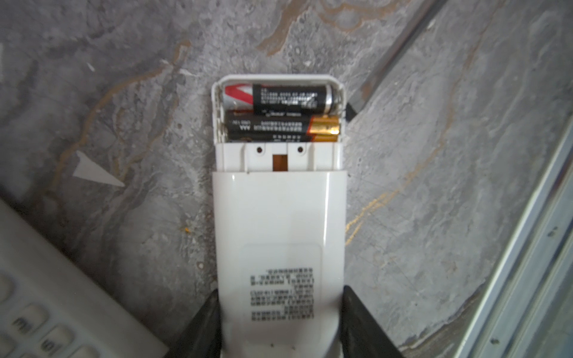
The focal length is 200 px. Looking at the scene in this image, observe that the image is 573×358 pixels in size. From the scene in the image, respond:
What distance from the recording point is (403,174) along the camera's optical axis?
10.7 cm

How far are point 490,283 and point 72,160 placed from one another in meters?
0.235

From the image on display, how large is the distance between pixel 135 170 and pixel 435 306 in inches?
7.05

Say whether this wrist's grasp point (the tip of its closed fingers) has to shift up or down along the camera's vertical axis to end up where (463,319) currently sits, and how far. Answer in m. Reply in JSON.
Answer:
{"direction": "down", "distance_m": 0.030}

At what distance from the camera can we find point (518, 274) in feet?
0.437

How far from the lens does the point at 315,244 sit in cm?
8.1

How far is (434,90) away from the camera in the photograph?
0.102 meters

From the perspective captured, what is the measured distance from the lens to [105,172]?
0.272ft

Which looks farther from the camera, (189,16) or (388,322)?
(388,322)

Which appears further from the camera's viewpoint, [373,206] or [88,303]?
[373,206]

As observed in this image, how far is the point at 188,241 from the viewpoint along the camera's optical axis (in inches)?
3.65

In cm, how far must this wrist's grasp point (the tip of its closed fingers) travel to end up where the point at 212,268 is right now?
3.4

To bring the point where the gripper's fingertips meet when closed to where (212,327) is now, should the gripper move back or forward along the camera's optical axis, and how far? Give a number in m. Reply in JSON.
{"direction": "back", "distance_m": 0.018}

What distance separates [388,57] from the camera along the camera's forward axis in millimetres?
96

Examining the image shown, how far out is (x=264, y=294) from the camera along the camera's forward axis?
0.082 metres

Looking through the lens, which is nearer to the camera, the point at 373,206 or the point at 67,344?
the point at 67,344

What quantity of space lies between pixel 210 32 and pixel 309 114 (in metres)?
0.051

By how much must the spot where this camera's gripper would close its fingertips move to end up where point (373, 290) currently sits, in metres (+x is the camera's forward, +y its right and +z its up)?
(0.020, 0.054, -0.005)

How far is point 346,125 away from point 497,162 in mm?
96

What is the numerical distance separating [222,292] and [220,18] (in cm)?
10.5

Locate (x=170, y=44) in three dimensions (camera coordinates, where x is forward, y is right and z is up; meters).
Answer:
(0.080, -0.044, 0.053)

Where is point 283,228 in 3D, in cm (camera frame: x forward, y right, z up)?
(7.9, 0.1, -1.6)

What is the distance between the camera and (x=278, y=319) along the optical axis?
8.3 cm

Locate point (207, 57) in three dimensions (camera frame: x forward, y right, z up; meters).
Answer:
(0.083, -0.030, 0.049)

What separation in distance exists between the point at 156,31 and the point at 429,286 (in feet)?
0.604
